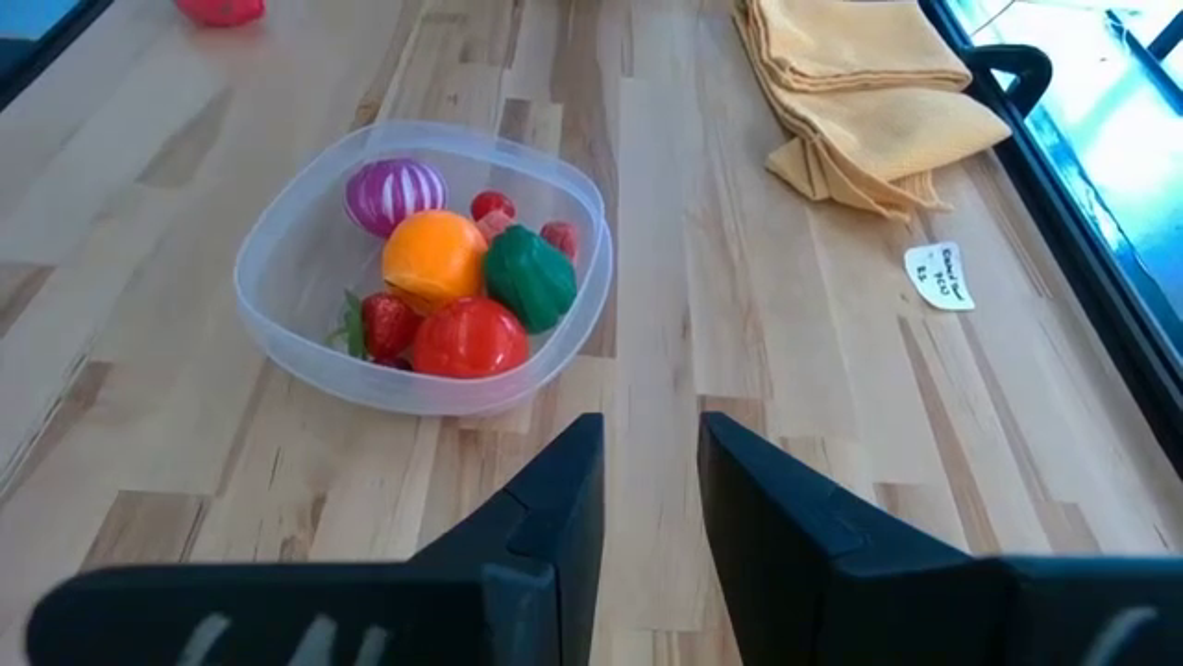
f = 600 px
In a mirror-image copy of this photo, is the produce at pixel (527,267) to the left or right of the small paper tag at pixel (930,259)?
right
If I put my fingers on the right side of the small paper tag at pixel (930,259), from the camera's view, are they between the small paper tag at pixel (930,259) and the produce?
no
